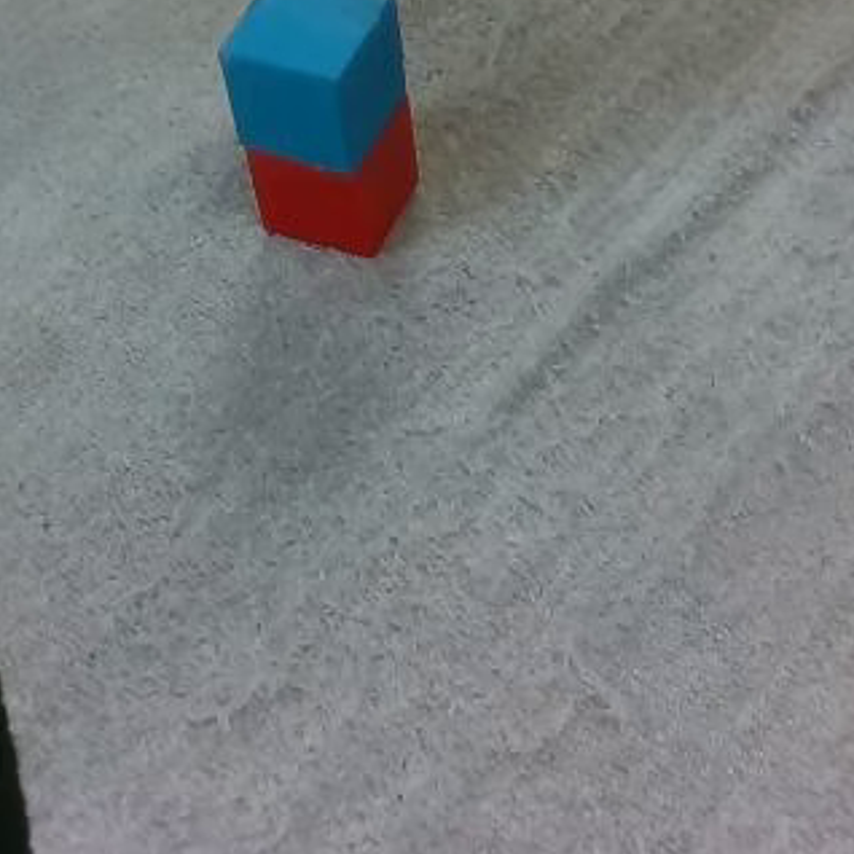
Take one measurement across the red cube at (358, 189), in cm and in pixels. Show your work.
Real span: about 5.3 cm
Endpoints: (260, 219), (417, 172)
Apparent span = sqrt((417 - 260)^2 + (219 - 172)^2) = 164 px
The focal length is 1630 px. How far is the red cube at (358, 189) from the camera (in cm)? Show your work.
Depth = focal length * real span / apparent span = 1630 * 5.3 / 164 = 52.7 cm
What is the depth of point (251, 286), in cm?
51.8
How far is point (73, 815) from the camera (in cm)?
40.8
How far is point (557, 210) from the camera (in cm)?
52.9
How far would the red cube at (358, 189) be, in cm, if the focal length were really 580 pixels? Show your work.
Depth = focal length * real span / apparent span = 580 * 5.3 / 164 = 18.7 cm
